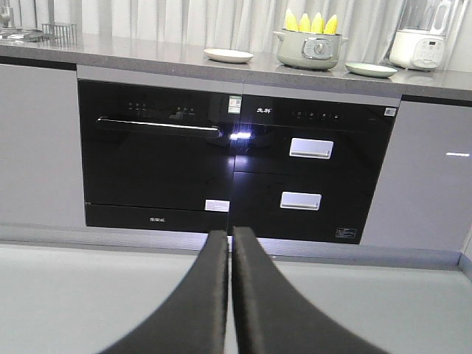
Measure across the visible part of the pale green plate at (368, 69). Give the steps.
Physical size ≈ 17.7 cm
Edge pixels: (346, 67), (394, 73)
Apparent size = √((394 - 346)² + (73 - 67)²) = 48 px
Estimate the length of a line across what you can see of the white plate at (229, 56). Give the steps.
Physical size ≈ 18.0 cm
Edge pixels: (205, 54), (252, 58)
Apparent size = √((252 - 205)² + (58 - 54)²) = 47 px
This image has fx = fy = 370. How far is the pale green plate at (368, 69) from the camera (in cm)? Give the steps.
Depth = focal length · physical size / apparent size = 370 · 17.7 / 48 = 136.4 cm
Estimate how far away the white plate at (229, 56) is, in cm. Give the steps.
Depth = focal length · physical size / apparent size = 370 · 18.0 / 47 = 141.7 cm
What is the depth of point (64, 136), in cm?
135.7
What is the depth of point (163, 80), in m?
1.298
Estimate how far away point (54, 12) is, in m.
1.782
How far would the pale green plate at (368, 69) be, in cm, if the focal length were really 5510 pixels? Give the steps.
Depth = focal length · physical size / apparent size = 5510 · 17.7 / 48 = 2031.8 cm
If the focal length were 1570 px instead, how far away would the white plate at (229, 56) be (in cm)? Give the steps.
Depth = focal length · physical size / apparent size = 1570 · 18.0 / 47 = 601.3 cm
